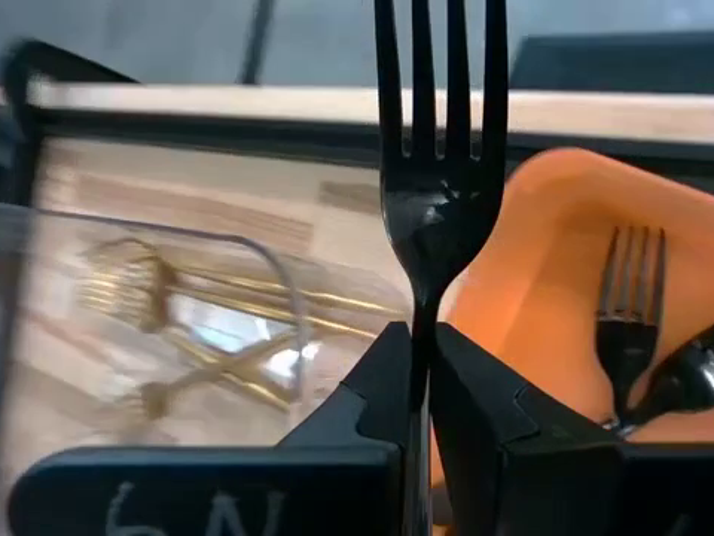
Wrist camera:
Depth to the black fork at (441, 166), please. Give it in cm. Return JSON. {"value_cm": 9.8}
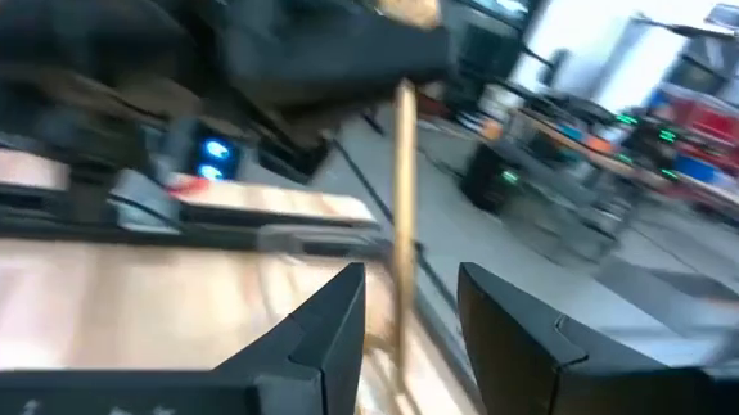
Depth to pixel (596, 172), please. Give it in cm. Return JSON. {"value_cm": 306.4}
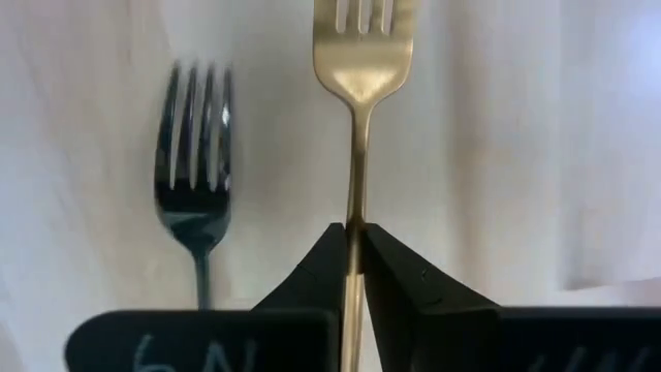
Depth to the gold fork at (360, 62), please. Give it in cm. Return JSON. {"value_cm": 8.9}
